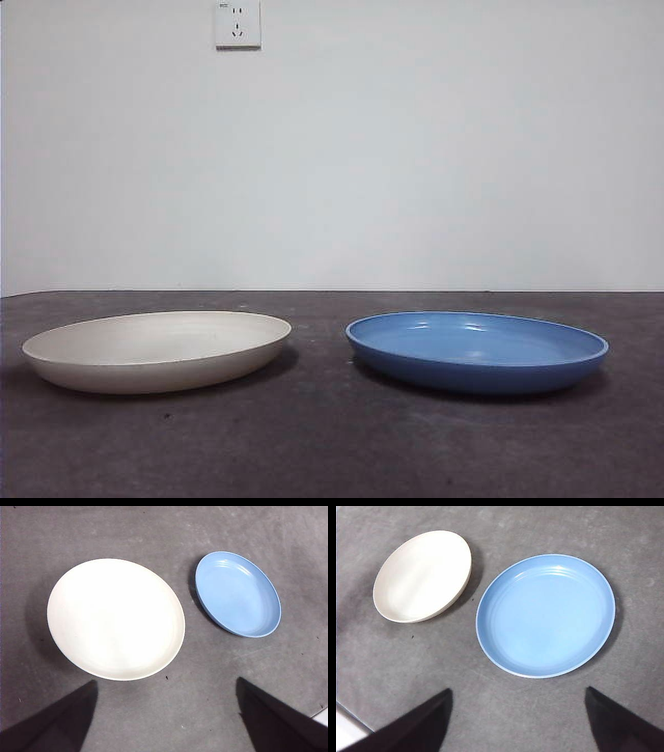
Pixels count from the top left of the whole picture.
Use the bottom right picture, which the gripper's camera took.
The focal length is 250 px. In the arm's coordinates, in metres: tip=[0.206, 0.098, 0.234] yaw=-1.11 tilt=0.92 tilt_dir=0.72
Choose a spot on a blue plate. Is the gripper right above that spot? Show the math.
Blue plate: at (545, 615)
Where the gripper would land: (574, 743)
Offset right in the image: about -0.023 m
Offset up in the image: about 0.176 m
Image right, in the arm's axes = (cos(yaw), sin(yaw)) = (cos(-1.11), sin(-1.11)) = (0.445, -0.896)
Image up, in the arm's axes = (-sin(yaw), cos(yaw)) = (0.896, 0.445)
Move = offset right * image right + offset up * image up = -0.023 * (0.445, -0.896) + 0.176 * (0.896, 0.445) = (0.147, 0.099) m
New position = tip + move = (0.206, 0.098) + (0.147, 0.099) = (0.353, 0.197) m
Distance to move = sqrt(0.147^2 + 0.099^2) = 0.177 m
Lined up (within 0.02 m)? 0.177 >= 0.02, so no
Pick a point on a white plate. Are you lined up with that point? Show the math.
White plate: at (422, 575)
Where the gripper would land: (574, 743)
Offset right in the image: about -0.254 m
Offset up in the image: about 0.299 m
Image right, in the arm's axes = (cos(yaw), sin(yaw)) = (cos(-1.11), sin(-1.11)) = (0.445, -0.896)
Image up, in the arm's axes = (-sin(yaw), cos(yaw)) = (0.896, 0.445)
Move = offset right * image right + offset up * image up = -0.254 * (0.445, -0.896) + 0.299 * (0.896, 0.445) = (0.155, 0.361) m
New position = tip + move = (0.206, 0.098) + (0.155, 0.361) = (0.361, 0.459) m
Distance to move = sqrt(0.155^2 + 0.361^2) = 0.393 m
Lined up (within 0.02 m)? 0.393 >= 0.02, so no
